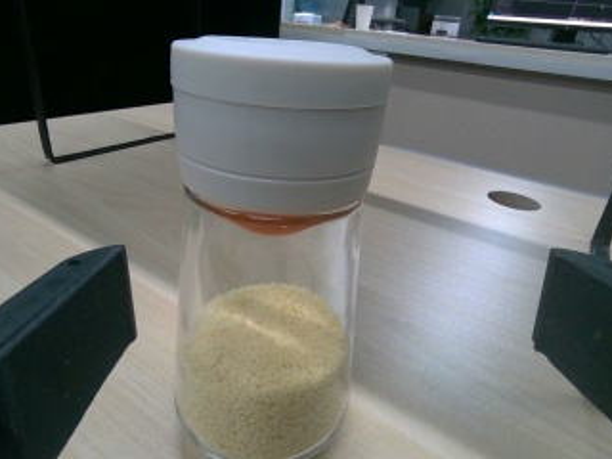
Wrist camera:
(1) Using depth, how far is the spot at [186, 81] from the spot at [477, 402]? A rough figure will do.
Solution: The Euclidean distance from the spot at [186, 81] to the spot at [477, 402] measures 19 centimeters.
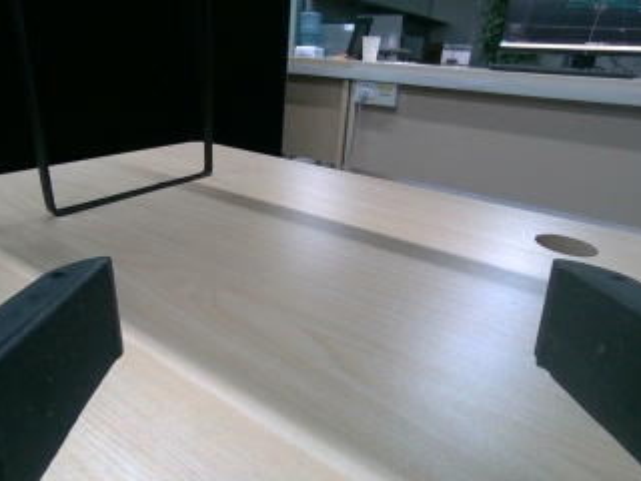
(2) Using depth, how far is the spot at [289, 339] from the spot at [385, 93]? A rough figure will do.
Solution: The Euclidean distance from the spot at [289, 339] to the spot at [385, 93] measures 166 centimeters.
